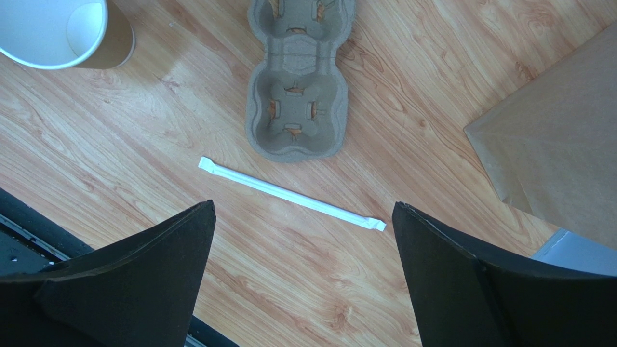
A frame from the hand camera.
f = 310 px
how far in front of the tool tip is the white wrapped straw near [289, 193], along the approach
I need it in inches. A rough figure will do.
About 5 in, forward only.
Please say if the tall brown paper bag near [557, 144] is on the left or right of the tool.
Right, I think.
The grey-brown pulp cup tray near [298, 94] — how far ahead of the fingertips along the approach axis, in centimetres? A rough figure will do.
That'd be 21 cm.
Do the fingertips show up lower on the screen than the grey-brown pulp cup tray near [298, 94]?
Yes.
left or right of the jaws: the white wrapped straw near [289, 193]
I'd say left.
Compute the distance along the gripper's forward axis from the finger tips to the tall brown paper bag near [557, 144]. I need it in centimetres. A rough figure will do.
Around 11 cm forward.
